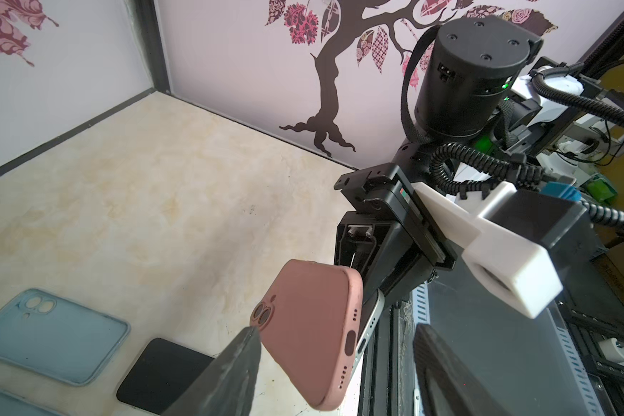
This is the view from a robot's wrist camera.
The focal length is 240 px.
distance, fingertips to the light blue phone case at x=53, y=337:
0.446 m
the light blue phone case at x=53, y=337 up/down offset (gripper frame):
0.202 m down
